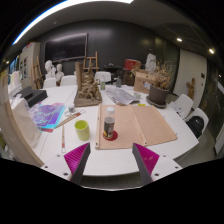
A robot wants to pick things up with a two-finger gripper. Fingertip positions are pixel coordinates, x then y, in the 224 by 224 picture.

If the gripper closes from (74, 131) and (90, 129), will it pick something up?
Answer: Yes

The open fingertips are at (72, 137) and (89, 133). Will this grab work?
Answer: No

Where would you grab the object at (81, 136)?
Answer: [[74, 130], [89, 126]]

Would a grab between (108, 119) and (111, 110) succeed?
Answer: Yes

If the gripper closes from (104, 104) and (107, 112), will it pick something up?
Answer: No

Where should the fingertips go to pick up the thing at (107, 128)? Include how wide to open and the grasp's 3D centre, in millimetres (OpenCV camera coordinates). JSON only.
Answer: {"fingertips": [[102, 116], [116, 112]], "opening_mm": 72, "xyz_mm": [-11, 15, 399]}

